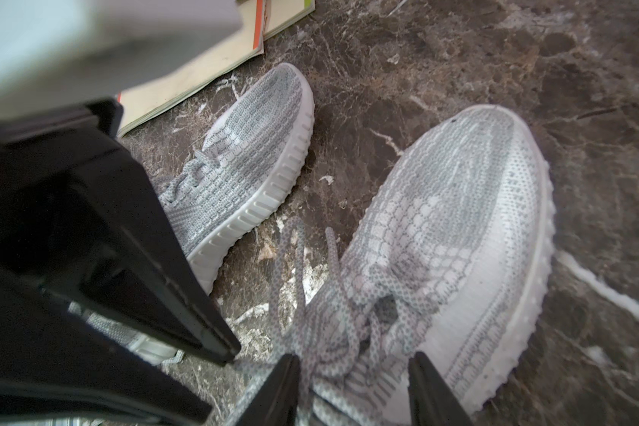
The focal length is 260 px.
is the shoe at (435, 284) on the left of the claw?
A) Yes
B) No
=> B
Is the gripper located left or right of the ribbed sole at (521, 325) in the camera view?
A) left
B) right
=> A
